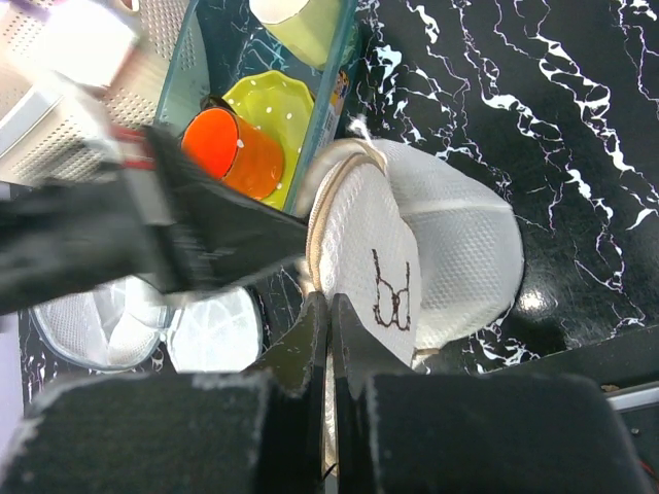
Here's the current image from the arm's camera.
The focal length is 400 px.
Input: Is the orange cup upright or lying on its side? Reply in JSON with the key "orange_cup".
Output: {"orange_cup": "lying on its side"}
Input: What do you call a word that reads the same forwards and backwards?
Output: It is called a palindrome.
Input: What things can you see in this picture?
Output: I can see black gripper fingers, white mesh bags or pouches, a bin holding an orange cup, a yellow-green dish and a pale green cup, a perforated basket, and a dark surface with white veins.
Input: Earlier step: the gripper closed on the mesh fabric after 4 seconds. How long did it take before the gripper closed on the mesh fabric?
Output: It took 4 seconds.
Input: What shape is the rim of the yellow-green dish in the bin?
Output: It is roundish with a wavy, scalloped edge.
Input: What's the distance from my viewpoint to the spot at (565, 346)? No need to be exact.
Output: The camera is 13 in from the spot at (565, 346).
